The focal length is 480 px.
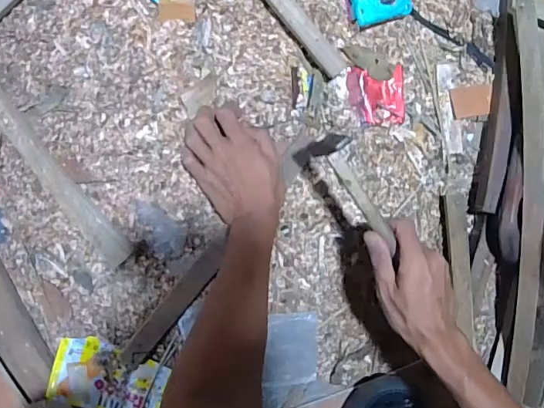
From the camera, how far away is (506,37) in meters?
0.53

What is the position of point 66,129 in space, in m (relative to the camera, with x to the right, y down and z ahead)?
(-0.234, -0.079, 0.501)

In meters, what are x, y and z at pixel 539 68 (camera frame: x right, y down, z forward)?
(0.322, -0.155, 0.490)

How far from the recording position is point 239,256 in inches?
16.90

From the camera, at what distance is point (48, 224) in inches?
20.10

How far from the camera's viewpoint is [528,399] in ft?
1.81

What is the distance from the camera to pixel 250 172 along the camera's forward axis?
1.631 ft

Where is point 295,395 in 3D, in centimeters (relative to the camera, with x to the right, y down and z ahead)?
(2.8, 25.0, 58.3)

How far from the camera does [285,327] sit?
0.56 meters

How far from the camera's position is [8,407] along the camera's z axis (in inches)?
18.92

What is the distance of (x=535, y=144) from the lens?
0.50m

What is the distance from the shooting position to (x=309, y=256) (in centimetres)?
56.1
